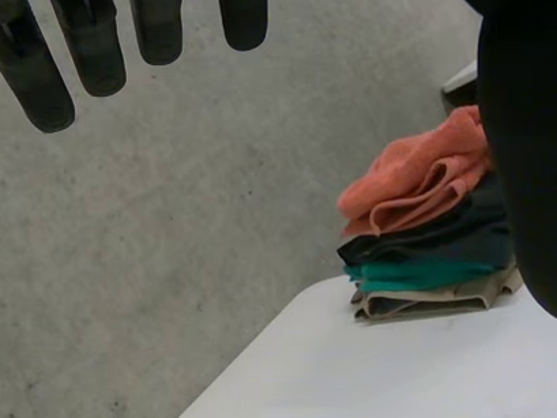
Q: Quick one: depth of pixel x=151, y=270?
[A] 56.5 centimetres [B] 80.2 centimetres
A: B
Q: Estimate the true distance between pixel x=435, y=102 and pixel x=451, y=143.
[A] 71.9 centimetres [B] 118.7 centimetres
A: B
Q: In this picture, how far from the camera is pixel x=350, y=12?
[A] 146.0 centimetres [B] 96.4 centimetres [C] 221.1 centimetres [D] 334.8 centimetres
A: A
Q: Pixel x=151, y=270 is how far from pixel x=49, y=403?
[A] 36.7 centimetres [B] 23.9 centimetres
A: B
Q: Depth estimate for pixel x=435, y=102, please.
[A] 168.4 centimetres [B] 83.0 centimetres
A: A
